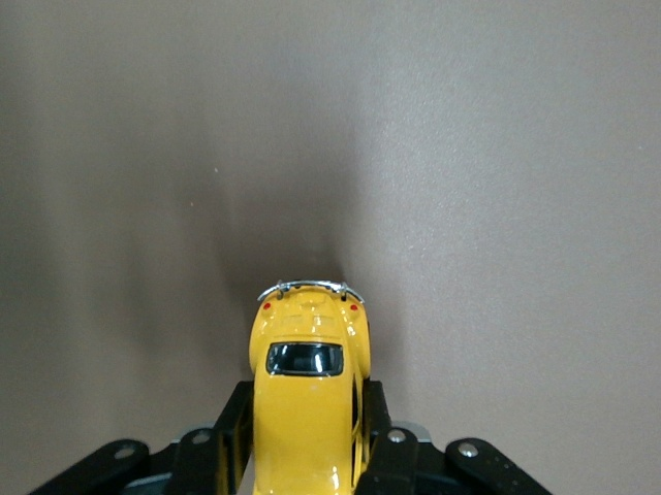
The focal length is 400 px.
Question: Is it more than 8 inches from the camera to the car at (307, 398)?
Answer: Nope.

Question: So how far away from us is the spot at (165, 260) in this picture? [inches]
Answer: It's 7.2 inches away.

Question: i need the depth for the spot at (31, 120)
[inches]
Answer: It's roughly 6.8 inches from the lens.

Question: Looking at this photo, what's the depth of the spot at (151, 243)? [inches]
Answer: I'd say 7.1 inches.

Question: For this image, determine the depth of the spot at (642, 133). [inches]
Answer: About 6.7 inches from the camera.

Question: Find the depth of the spot at (440, 237). [inches]
Answer: Looks like 7.1 inches.

Question: Depth to the spot at (130, 433), please. [inches]
Answer: 7.8 inches.

